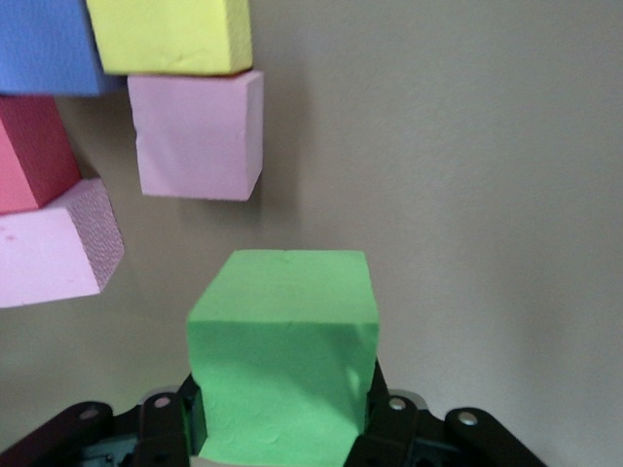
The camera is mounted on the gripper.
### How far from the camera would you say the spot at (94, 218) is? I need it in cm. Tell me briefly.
Its depth is about 24.8 cm.

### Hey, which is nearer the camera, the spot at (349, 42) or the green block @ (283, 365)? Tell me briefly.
The green block @ (283, 365).

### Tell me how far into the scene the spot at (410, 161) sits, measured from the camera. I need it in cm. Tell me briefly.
Depth: 25.5 cm.

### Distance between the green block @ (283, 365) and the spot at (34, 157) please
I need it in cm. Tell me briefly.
20.0 cm or so.

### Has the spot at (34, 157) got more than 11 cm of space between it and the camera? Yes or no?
Yes

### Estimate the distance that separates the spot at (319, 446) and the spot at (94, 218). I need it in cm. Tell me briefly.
It's about 20.8 cm.

